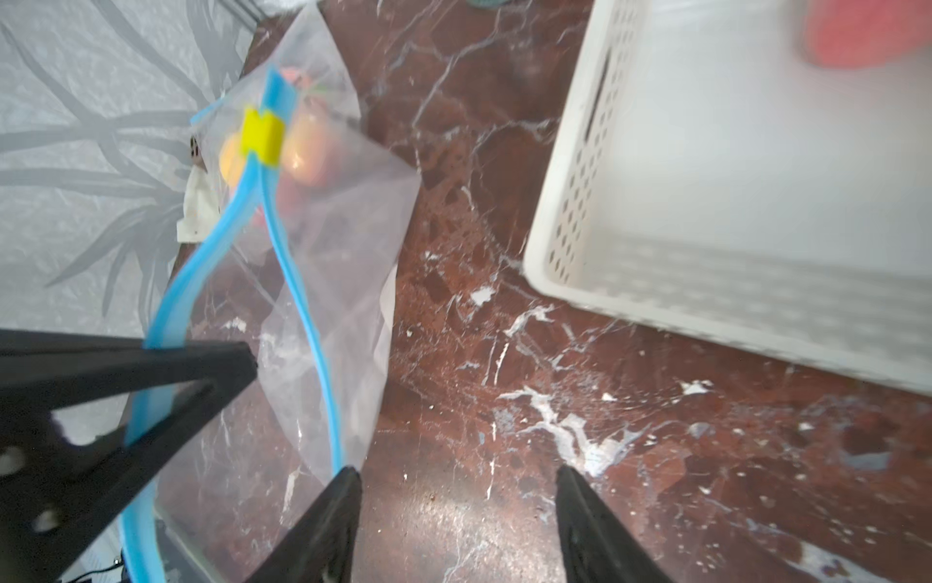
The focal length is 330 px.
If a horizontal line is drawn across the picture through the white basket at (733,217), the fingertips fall below it.
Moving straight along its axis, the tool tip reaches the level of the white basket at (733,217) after 150 millimeters.
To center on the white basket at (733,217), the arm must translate right.
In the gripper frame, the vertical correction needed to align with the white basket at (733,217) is 34 millimeters up.
